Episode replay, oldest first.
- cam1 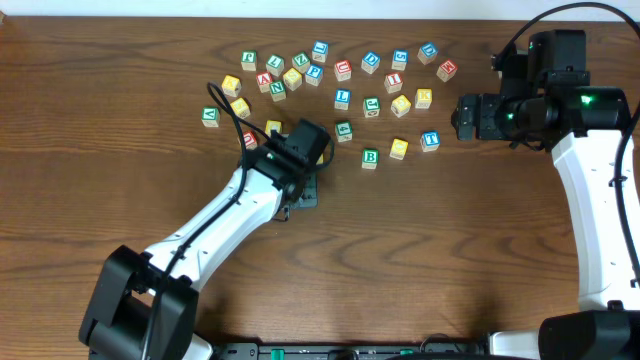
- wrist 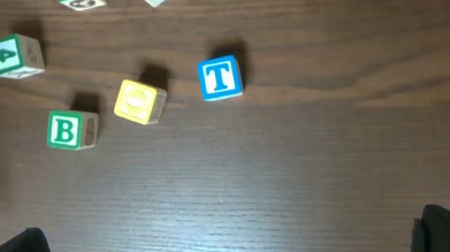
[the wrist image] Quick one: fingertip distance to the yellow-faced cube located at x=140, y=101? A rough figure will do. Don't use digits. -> two hundred eighteen millimetres
